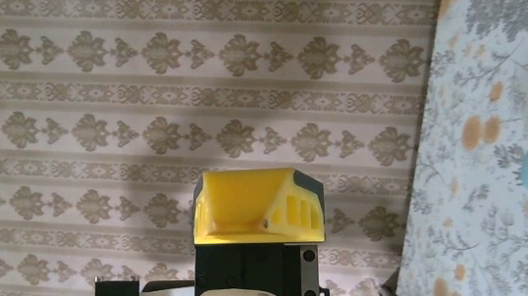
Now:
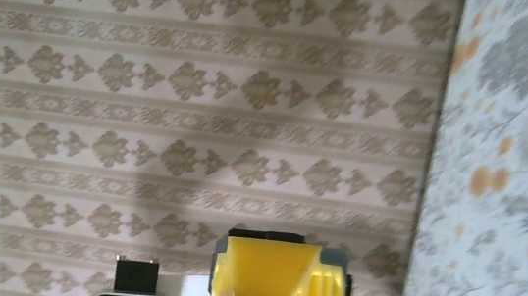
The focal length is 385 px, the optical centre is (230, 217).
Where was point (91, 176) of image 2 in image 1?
[75, 163]
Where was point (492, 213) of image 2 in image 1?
[484, 166]
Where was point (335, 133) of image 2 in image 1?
[320, 95]
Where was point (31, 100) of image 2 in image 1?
[3, 89]
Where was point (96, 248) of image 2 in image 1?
[88, 235]
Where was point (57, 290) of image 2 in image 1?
[55, 280]
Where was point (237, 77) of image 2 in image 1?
[213, 44]
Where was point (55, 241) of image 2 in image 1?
[47, 231]
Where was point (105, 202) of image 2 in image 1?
[92, 187]
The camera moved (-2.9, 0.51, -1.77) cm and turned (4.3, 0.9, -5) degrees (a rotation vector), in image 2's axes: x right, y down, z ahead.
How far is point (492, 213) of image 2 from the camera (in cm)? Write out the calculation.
In image 1: (484, 166)
Lens distortion: small
Corrected for the turn = (484, 166) rotated by (-4.3, -0.9, 5) degrees = (476, 217)
Parallax in x = 476 - 492 = -16 px
Pixels from centre = 476 - 230 = 246 px
Depth = (focal length · move right - pixels from centre · move ahead) / parallax = (385 · (-2.9) - 246 · (-1.77)) / (-16) = (-1116.5 - (-435.42)) / (-16) = -681.08 / (-16) = 42.6 cm
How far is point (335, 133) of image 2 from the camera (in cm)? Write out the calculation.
In image 1: (320, 95)
Lens distortion: small
Corrected for the turn = (320, 95) rotated by (-4.3, -0.9, 5) degrees = (321, 134)
Parallax in x = 321 - 335 = -14 px
Pixels from centre = 321 - 230 = 91 px
Depth = (focal length · move right - pixels from centre · move ahead) / parallax = (385 · (-2.9) - 91 · (-1.77)) / (-14) = (-1116.5 - (-161.07)) / (-14) = -955.43 / (-14) = 68.2 cm
